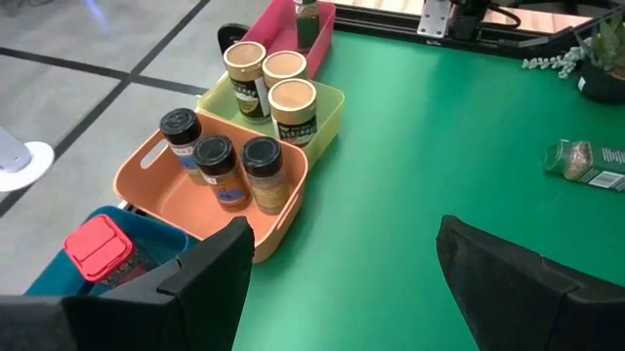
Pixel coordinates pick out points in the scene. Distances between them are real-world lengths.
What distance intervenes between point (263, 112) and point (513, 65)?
1.521 ft

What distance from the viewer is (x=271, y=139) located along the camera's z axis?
352 mm

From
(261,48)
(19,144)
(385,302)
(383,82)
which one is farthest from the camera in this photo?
(19,144)

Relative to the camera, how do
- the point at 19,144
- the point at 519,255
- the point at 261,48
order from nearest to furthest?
the point at 519,255 < the point at 261,48 < the point at 19,144

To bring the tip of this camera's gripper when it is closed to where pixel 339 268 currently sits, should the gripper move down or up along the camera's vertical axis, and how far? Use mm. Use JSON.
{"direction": "down", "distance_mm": 88}

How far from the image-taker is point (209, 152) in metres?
0.344

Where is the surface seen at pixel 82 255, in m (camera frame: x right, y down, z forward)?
(-0.226, 0.075, 0.304)

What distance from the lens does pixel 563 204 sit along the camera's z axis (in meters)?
0.408

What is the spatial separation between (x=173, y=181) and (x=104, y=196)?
1.303m

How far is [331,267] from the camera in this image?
0.377 m

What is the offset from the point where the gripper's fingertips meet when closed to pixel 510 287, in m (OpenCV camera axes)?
(0.034, 0.005, -0.039)

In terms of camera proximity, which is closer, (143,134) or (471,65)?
(471,65)

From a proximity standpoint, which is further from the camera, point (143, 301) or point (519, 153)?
point (519, 153)

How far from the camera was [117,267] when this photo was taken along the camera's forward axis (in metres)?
0.309

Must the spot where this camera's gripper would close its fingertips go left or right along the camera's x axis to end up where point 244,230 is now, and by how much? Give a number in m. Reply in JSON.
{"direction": "left", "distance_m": 0.031}

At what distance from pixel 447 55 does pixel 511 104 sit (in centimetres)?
15.8

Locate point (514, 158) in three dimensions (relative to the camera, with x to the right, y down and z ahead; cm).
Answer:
(28.7, -2.9, 45.3)

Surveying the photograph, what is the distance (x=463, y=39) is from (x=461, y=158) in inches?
11.28

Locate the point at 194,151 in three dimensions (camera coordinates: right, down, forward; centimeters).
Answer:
(-13.2, -3.0, 34.7)

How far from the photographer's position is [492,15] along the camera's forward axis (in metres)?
0.670

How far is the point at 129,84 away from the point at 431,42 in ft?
6.326

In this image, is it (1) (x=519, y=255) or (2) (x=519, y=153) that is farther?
(2) (x=519, y=153)

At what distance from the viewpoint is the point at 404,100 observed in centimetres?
53.3

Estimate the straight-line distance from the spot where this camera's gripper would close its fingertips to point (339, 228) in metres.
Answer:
0.300

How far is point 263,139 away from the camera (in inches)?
13.85

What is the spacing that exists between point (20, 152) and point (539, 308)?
212.0 centimetres

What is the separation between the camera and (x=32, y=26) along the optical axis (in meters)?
2.385
